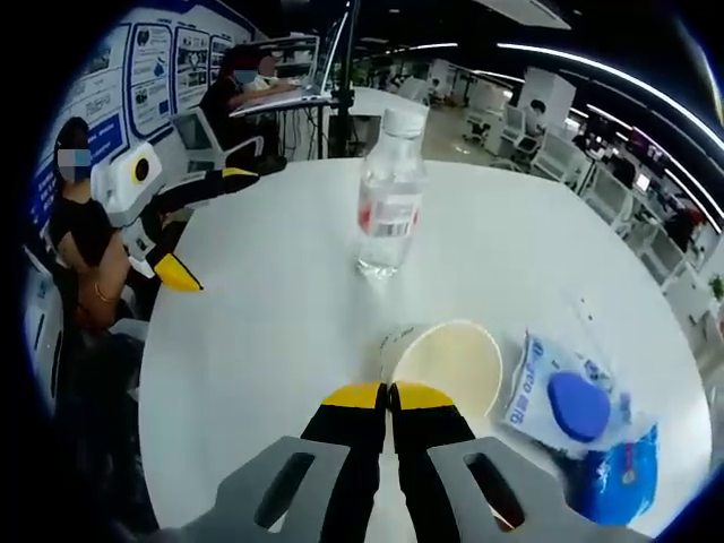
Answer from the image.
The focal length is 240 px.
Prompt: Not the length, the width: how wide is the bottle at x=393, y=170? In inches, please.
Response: 2.1 inches, roughly.

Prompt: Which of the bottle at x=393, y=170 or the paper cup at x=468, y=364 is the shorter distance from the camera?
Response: The paper cup is closer.

